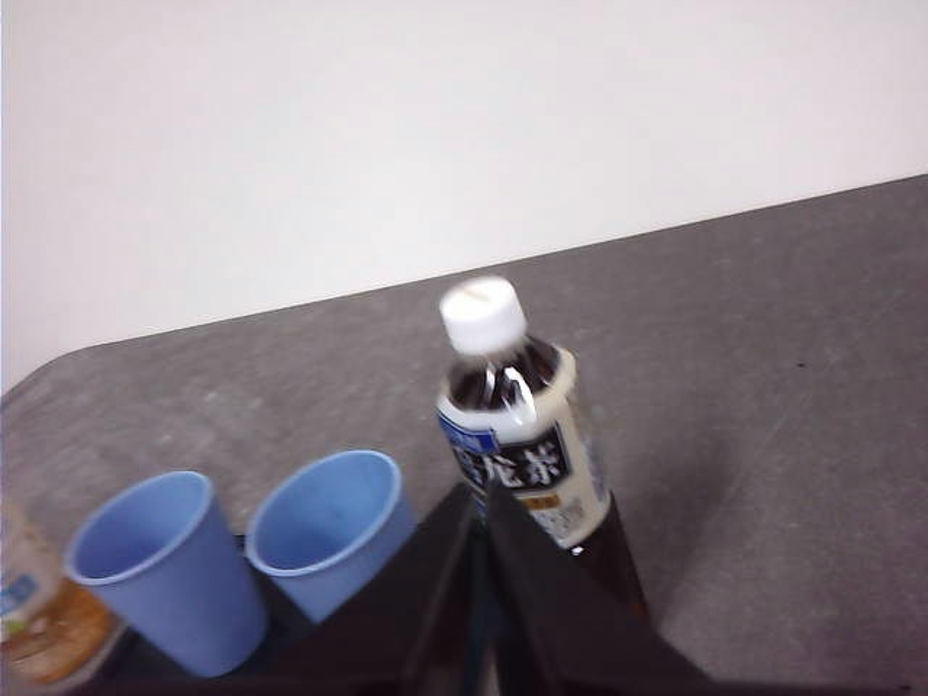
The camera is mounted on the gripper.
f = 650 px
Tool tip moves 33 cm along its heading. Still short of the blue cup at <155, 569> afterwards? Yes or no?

no

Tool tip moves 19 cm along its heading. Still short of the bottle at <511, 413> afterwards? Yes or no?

no

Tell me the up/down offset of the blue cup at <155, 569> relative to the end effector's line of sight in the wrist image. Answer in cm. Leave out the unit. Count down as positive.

+16

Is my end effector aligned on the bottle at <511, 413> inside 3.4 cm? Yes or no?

no

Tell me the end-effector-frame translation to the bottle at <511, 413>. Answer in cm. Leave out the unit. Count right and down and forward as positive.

(+1, +4, +12)

